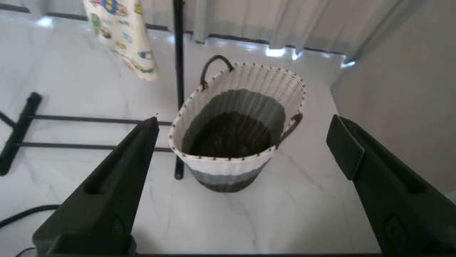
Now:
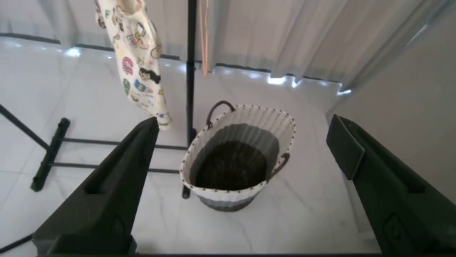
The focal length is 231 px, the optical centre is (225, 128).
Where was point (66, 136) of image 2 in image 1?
[38, 113]
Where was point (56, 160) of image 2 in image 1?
[25, 140]
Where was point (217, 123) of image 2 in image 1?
[213, 85]
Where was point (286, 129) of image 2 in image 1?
[293, 93]
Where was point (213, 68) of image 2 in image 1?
[206, 40]
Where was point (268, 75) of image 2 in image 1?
[267, 46]
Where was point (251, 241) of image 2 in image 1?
[256, 224]
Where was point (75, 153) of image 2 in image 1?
[49, 132]
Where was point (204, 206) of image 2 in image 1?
[200, 187]
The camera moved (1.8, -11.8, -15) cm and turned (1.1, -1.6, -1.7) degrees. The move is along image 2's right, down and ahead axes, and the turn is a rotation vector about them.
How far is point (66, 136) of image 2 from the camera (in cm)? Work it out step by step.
Match in image 1: (38, 113)
Lens distortion: small
Without the rotation = (38, 113) rotated by (-1.1, 1.6, 1.7) degrees = (49, 112)
Shift in y = 112 - 136 = -24 px
Pixels from centre = 112 - 128 = -16 px
Depth = (focal length × move down - pixels from centre × move ahead) / shift = (231 × (-11.8) - (-16) × (-15)) / (-24) = (-2725.8 - 240) / (-24) = -2965.8 / (-24) = 123.6 cm
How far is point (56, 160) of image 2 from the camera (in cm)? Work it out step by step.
Match in image 1: (25, 140)
Lens distortion: small
Without the rotation = (25, 140) rotated by (-1.1, 1.6, 1.7) degrees = (36, 138)
Shift in y = 138 - 160 = -22 px
Pixels from centre = 138 - 128 = 10 px
Depth = (focal length × move down - pixels from centre × move ahead) / shift = (231 × (-11.8) - 10 × (-15)) / (-22) = (-2725.8 - (-150)) / (-22) = -2575.8 / (-22) = 117.1 cm
